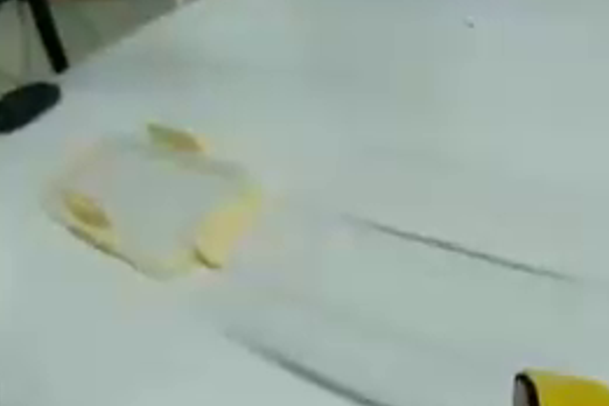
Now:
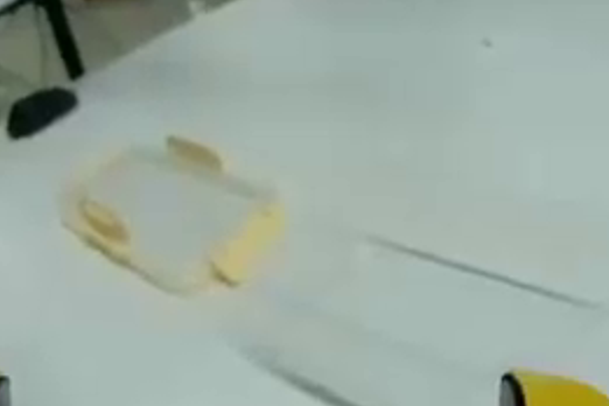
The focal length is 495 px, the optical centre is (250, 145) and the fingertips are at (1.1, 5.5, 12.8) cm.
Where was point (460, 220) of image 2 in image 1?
[443, 200]
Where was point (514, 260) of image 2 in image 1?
[499, 239]
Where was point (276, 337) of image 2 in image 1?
[259, 319]
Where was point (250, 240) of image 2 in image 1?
[231, 223]
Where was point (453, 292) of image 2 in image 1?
[438, 272]
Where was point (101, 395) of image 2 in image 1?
[87, 385]
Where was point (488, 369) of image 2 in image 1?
[479, 353]
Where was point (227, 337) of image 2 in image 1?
[211, 320]
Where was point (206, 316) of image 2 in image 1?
[189, 300]
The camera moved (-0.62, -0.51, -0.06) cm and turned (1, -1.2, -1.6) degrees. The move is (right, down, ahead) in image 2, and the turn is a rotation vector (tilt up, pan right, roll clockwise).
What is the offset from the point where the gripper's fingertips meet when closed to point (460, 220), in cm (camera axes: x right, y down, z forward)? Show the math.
Same point in image 1: (443, 200)
Lens distortion: too large to triangulate
Depth: about 30.1 cm
Right of the camera: about 13.8 cm
Down from the camera: about 4.9 cm
Offset = (right, down, depth) - fingertips = (13.8, 4.9, 30.1) - (1.1, 5.5, 12.8) = (12.7, -0.6, 17.3) cm
Between the fingers? no
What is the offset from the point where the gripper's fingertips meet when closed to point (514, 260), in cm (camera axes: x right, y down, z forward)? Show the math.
Same point in image 1: (499, 239)
Lens distortion: too large to triangulate
Depth: about 26.1 cm
Right of the camera: about 15.9 cm
Down from the camera: about 6.9 cm
Offset = (right, down, depth) - fingertips = (15.9, 6.9, 26.1) - (1.1, 5.5, 12.8) = (14.8, 1.4, 13.3) cm
Between the fingers? no
